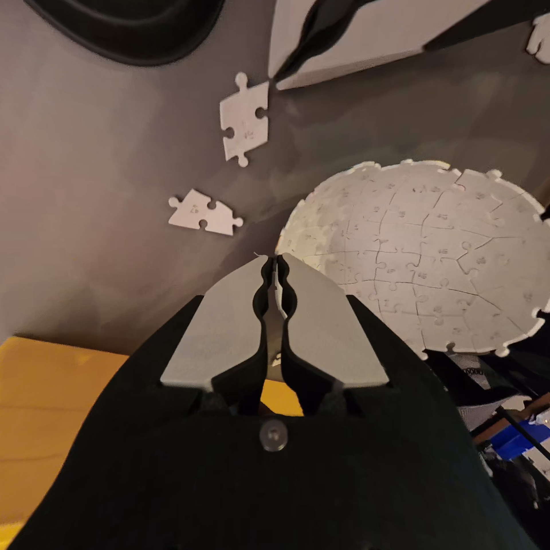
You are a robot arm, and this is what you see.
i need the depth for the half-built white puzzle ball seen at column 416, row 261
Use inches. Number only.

6.3

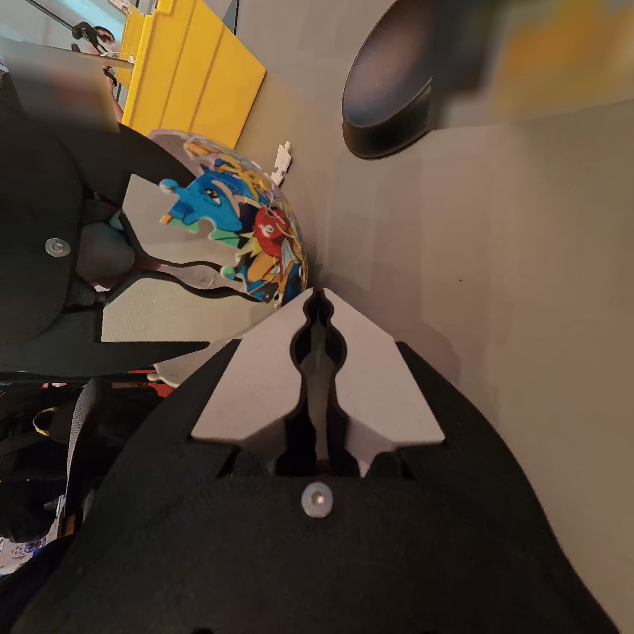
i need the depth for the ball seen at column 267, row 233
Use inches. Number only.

4.4

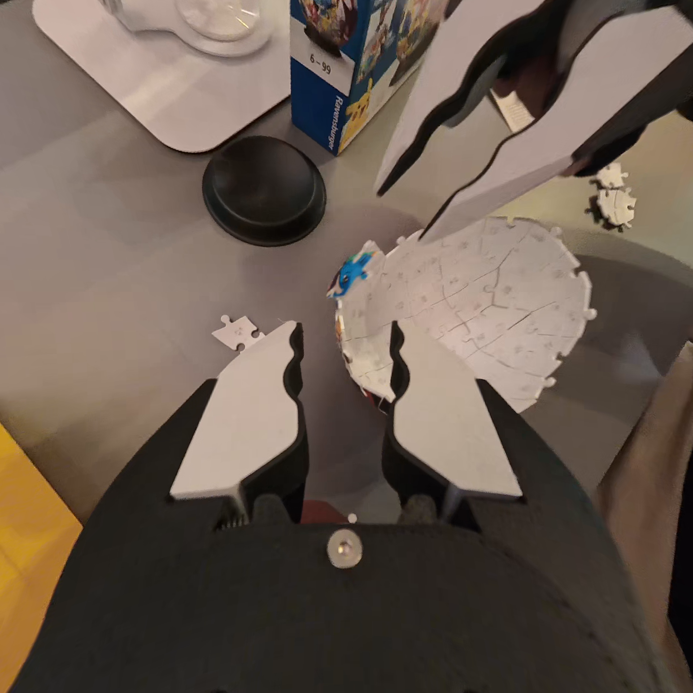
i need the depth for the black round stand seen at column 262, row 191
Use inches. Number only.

8.3

